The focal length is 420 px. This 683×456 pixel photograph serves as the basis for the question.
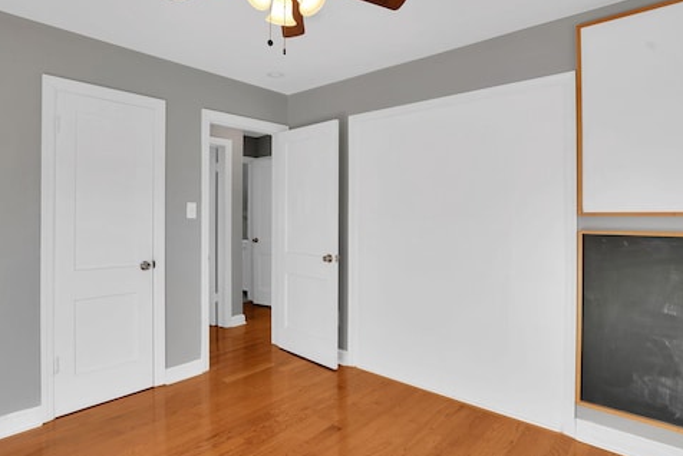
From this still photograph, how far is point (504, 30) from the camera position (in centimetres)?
272

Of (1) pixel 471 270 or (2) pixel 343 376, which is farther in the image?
(2) pixel 343 376

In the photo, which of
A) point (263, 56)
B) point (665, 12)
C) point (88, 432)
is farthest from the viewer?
point (263, 56)

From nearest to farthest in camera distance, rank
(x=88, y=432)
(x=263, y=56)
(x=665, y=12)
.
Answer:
(x=665, y=12)
(x=88, y=432)
(x=263, y=56)

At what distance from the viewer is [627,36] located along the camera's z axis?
7.48 feet

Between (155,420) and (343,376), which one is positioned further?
(343,376)

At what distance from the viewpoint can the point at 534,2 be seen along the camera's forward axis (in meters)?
2.36

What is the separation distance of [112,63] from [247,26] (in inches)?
42.7

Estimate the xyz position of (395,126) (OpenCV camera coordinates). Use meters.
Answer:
(0.44, -0.83, 3.37)

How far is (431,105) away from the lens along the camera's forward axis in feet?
10.3

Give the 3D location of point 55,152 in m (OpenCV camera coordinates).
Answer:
(-1.86, -0.49, 2.70)

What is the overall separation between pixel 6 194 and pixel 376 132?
260 centimetres

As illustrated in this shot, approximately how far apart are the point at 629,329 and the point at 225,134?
425 cm

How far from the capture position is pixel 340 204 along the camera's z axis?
376 cm

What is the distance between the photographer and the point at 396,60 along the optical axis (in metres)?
3.28

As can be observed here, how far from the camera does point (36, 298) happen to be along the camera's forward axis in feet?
8.71

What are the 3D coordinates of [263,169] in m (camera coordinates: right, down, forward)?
(-1.14, -0.85, 6.02)

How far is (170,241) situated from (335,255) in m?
1.35

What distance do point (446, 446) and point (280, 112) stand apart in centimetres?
322

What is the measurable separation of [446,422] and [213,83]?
3.19 meters

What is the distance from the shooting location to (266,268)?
19.8 feet

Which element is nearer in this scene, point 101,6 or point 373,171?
point 101,6

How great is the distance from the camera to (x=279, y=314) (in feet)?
13.8
